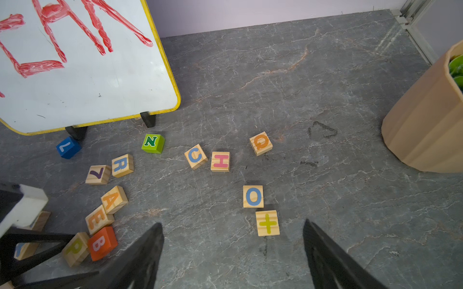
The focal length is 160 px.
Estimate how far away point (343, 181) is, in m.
0.252
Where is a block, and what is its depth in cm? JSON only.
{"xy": [103, 242], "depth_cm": 23.7}
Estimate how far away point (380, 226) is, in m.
0.225
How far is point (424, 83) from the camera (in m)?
0.197
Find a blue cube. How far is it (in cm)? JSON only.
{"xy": [68, 147], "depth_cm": 30.9}
